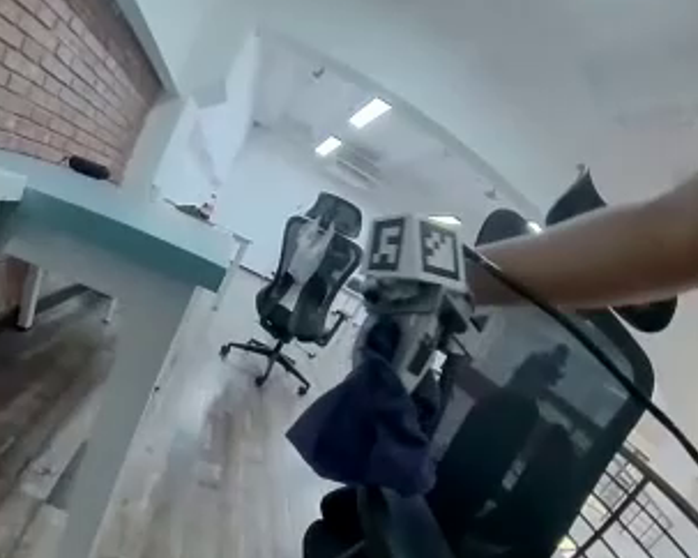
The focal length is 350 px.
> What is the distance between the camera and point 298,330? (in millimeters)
2155 millimeters
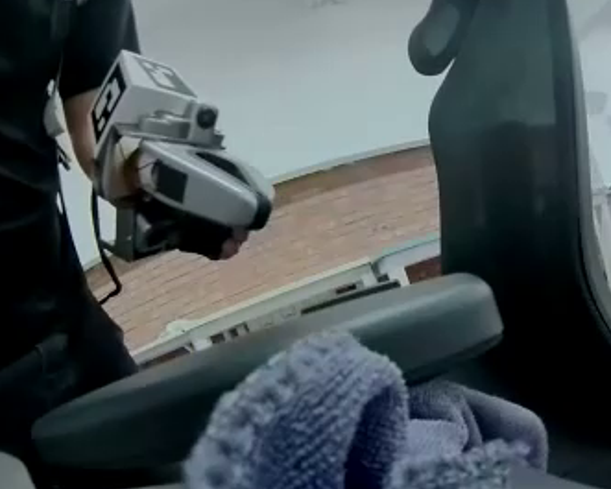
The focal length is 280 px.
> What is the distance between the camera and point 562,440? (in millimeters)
132 millimeters
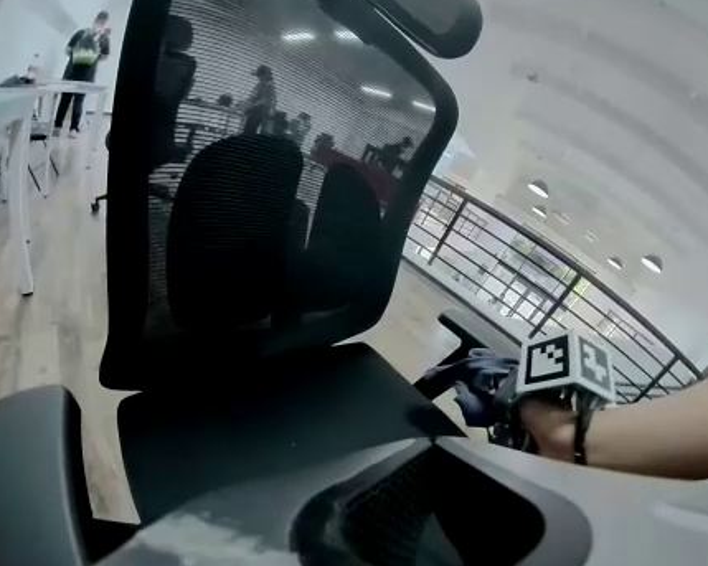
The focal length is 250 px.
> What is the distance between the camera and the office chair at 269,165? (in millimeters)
284 millimeters
